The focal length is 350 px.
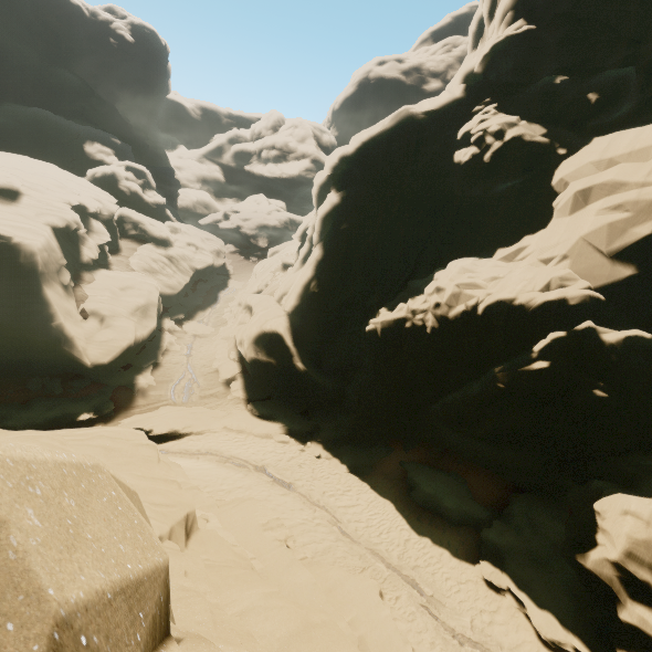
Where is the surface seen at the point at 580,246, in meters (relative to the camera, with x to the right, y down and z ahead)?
(9.94, -3.07, 13.71)

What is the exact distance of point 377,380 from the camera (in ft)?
62.2

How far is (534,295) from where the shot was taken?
13.4 meters

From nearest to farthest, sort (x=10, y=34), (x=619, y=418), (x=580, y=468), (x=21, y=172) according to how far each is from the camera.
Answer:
(x=619, y=418) < (x=580, y=468) < (x=21, y=172) < (x=10, y=34)

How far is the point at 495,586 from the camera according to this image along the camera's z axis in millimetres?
13015

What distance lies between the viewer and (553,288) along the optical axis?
530 inches

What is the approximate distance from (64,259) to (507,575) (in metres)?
30.3

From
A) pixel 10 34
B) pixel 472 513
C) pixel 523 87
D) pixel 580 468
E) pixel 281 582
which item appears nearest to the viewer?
pixel 281 582

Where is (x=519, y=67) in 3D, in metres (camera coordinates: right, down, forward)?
(11.19, -14.87, 20.38)

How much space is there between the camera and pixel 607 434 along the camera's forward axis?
12.4m

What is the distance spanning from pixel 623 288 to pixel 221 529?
54.7 ft

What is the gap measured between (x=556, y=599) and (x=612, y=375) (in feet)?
26.1

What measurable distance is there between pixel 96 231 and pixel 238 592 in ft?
104

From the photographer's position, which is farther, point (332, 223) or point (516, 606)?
point (332, 223)

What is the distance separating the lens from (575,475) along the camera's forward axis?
13199 millimetres

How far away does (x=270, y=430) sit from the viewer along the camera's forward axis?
2154 centimetres

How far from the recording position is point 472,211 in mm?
20088

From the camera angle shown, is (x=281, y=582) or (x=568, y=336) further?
(x=568, y=336)

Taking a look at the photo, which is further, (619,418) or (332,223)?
(332,223)

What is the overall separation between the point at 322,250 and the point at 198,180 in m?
69.1

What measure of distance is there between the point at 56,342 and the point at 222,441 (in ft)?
37.6

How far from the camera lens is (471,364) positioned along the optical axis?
16.4 meters

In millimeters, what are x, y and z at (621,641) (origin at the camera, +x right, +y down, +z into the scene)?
(8690, 9275, 10244)
